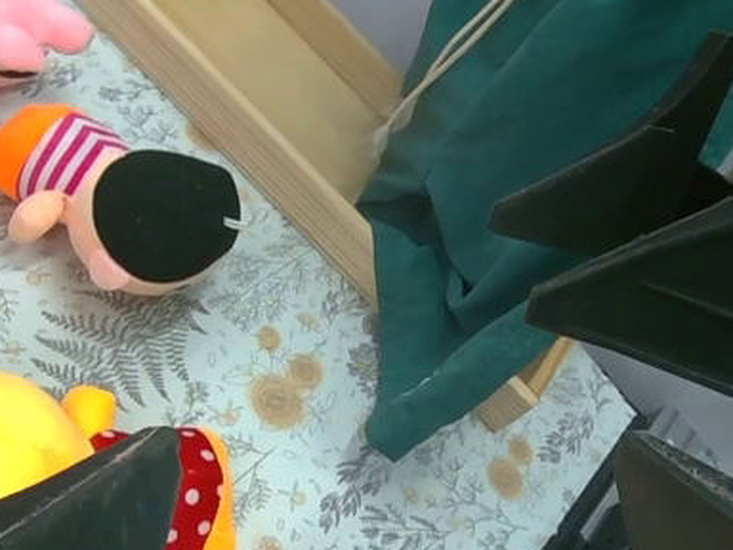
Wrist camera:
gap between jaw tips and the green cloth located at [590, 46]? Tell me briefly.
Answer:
Roughly 410 millimetres.
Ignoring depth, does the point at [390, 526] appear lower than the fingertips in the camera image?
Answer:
Yes.
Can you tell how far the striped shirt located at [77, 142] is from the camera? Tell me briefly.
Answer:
Approximately 491 millimetres.
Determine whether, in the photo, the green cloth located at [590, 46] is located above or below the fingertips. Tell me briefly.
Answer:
The green cloth located at [590, 46] appears above the fingertips in the photo.
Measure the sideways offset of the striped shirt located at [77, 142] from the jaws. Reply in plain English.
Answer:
216 millimetres left to line up with the striped shirt located at [77, 142].
